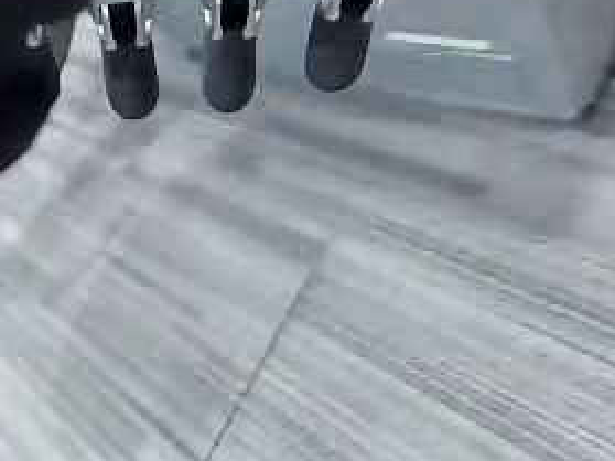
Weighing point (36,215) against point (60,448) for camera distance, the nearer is point (60,448).
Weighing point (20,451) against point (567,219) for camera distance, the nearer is point (567,219).
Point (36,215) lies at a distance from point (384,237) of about 52 cm.
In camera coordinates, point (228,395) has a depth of 73 cm.
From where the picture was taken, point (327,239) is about 76 cm away.
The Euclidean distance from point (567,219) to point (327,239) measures 21 cm.
